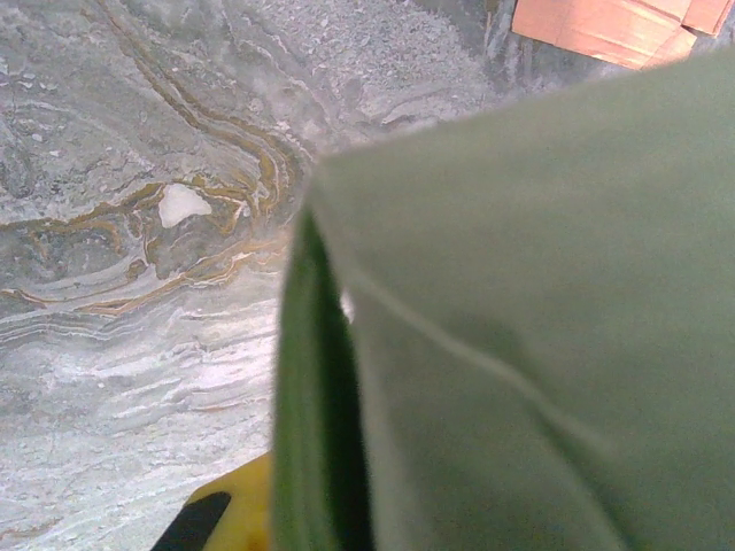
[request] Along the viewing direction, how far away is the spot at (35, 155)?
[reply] 15.8 centimeters
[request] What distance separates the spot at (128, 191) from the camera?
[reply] 17.9 centimeters
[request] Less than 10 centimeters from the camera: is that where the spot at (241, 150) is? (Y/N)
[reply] N
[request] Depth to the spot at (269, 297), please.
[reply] 23.6 centimeters
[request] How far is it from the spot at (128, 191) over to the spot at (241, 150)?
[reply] 5.0 centimeters
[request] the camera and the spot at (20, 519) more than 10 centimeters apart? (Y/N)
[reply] Y
